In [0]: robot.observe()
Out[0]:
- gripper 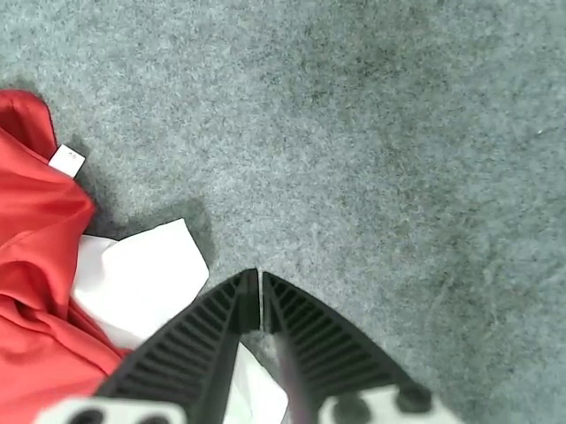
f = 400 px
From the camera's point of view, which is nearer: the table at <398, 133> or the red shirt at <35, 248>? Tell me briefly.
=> The red shirt is in front.
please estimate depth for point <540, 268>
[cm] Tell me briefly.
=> Approximately 22.7 centimeters.
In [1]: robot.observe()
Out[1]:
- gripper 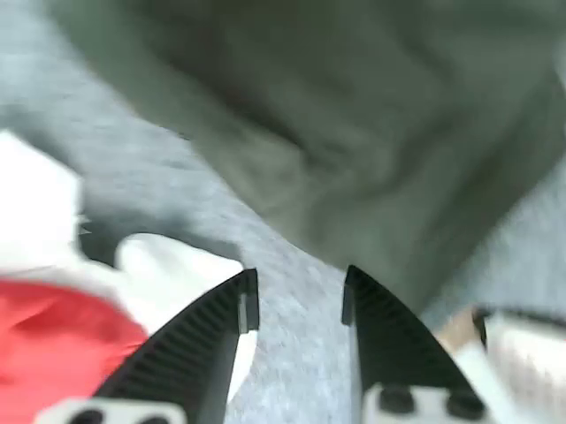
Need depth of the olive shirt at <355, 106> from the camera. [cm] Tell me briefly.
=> Looks like 18.4 centimeters.
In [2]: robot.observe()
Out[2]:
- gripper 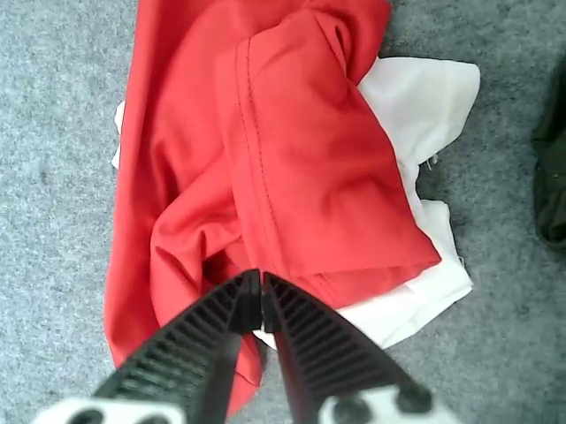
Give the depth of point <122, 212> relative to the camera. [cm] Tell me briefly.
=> It's about 18.2 centimeters away.
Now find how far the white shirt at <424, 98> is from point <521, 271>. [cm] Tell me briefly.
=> About 11.9 centimeters apart.
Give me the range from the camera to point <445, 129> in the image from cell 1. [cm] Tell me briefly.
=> 18.9 centimeters, roughly.
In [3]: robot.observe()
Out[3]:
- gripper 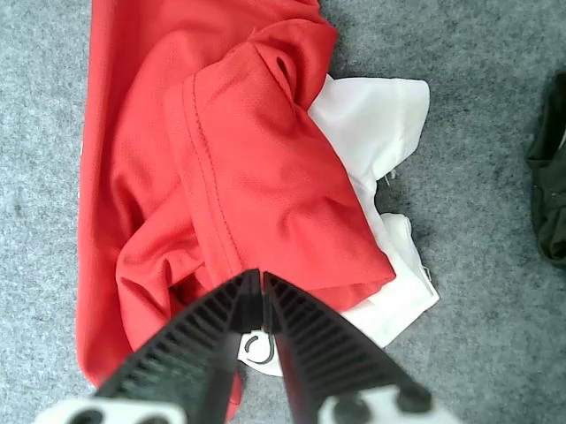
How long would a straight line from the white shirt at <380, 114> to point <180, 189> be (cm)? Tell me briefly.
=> My estimate is 10.7 centimeters.
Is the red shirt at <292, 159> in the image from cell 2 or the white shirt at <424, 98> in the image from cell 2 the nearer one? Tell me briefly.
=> Should be the red shirt.
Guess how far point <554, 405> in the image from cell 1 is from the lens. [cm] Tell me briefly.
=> Looks like 22.9 centimeters.
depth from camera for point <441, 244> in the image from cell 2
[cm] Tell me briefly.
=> Roughly 19.6 centimeters.
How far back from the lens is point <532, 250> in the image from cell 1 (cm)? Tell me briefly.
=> The camera is 21.4 centimeters from point <532, 250> in the image from cell 1.
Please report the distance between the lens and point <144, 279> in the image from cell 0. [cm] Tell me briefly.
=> Estimated at 21.2 centimeters.
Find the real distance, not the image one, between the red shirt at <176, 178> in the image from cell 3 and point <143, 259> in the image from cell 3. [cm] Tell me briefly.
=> roughly 4.3 centimeters
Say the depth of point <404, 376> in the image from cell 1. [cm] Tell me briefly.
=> Close to 8.3 centimeters.
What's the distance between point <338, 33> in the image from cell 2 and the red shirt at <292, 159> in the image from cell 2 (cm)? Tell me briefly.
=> ~5.5 centimeters
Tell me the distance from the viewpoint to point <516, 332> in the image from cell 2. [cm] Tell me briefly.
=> It's roughly 23.8 centimeters from the lens.
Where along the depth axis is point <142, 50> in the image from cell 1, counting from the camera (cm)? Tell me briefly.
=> I'd estimate 17.4 centimeters.
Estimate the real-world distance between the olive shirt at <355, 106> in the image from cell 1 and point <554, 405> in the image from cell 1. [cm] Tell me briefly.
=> I'd say 20.8 centimeters.
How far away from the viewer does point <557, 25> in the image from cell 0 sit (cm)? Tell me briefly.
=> The depth is 20.7 centimeters.
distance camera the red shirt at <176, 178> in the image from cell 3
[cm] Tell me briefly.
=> Depth: 19.3 centimeters.
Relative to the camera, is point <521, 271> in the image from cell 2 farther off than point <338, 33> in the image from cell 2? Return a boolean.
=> true
